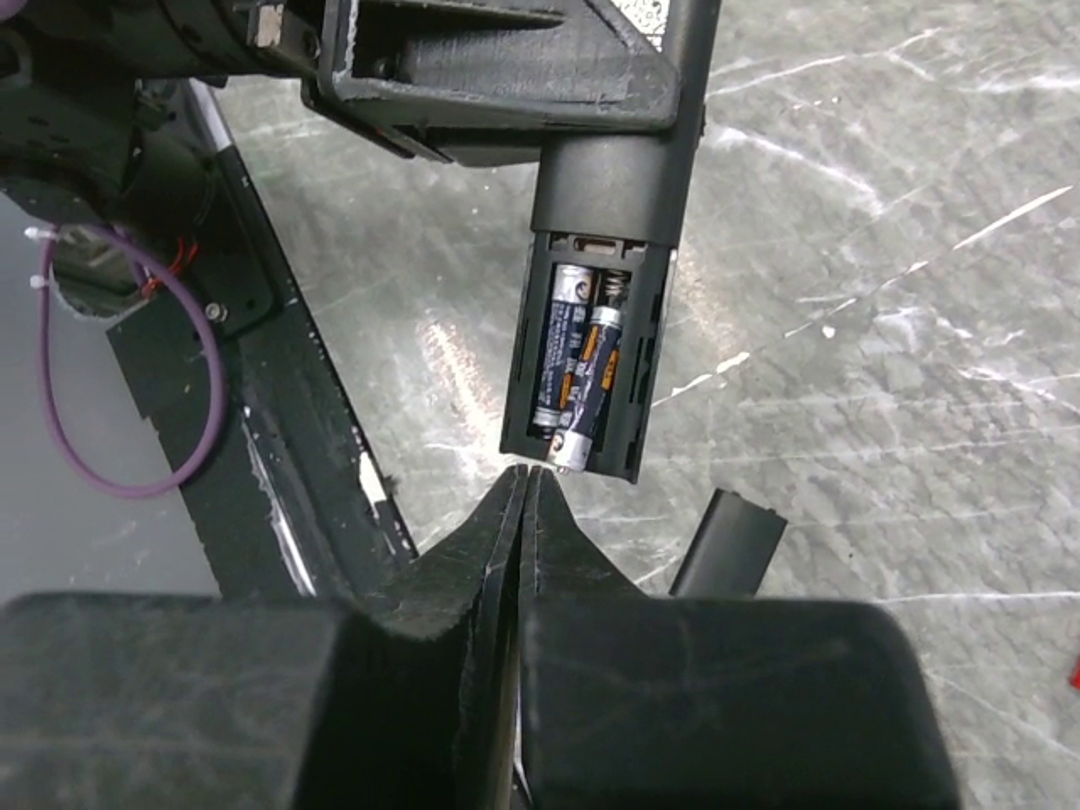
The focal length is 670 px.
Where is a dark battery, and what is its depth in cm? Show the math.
Position in the image: (571, 291)
Edge pixels: (549, 436), (575, 264)
Span in pixels = √((575 − 549)² + (436 − 264)²) = 174 px
Real span ≈ 4.5 cm
Depth = focal length × real span ÷ span in pixels = 670 × 4.5 ÷ 174 = 17.3 cm
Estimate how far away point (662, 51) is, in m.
0.156
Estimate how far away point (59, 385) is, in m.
0.425
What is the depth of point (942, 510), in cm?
33.0
